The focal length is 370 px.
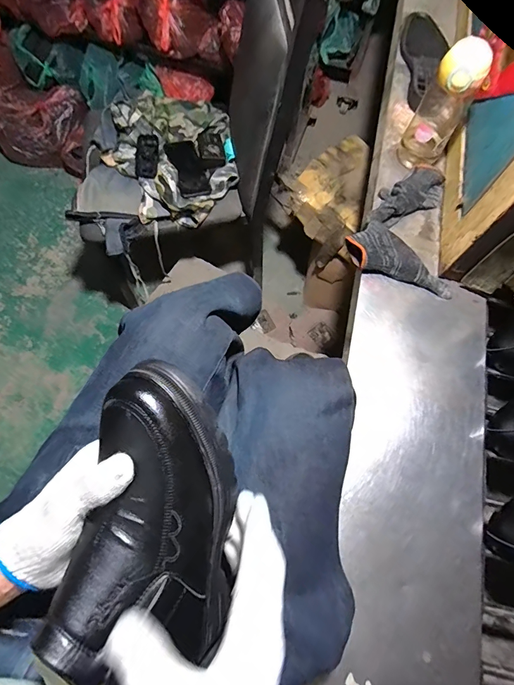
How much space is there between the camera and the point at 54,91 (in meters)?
1.433

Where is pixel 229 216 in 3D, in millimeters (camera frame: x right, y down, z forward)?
(-73, -335, 998)

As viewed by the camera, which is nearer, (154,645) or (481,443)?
(154,645)

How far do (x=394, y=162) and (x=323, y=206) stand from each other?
0.303 metres

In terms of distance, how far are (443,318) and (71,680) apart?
0.610m

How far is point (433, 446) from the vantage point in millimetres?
525

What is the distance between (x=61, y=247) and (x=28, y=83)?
2.113 feet

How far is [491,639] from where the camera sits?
1.903 feet

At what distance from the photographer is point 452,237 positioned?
0.596m

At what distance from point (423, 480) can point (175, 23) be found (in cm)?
151.0

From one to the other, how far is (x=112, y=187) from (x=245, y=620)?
0.933 metres

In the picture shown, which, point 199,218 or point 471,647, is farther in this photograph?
point 199,218

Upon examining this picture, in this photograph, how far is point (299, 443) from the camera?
395 millimetres

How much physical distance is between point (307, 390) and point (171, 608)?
23.2cm

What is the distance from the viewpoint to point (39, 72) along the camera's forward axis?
1.420m

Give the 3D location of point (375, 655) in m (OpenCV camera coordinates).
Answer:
(0.140, 0.370, 0.442)

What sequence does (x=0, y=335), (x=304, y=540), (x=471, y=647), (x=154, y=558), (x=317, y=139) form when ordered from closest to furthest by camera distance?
(x=154, y=558), (x=304, y=540), (x=471, y=647), (x=0, y=335), (x=317, y=139)

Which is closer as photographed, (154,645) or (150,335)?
(154,645)

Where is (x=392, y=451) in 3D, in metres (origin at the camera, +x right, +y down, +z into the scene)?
(0.190, 0.152, 0.524)

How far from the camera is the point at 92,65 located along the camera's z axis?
4.540ft

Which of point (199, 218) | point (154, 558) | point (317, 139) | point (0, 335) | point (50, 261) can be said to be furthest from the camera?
point (317, 139)

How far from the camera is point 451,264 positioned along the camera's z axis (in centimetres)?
58.8

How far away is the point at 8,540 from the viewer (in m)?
0.283
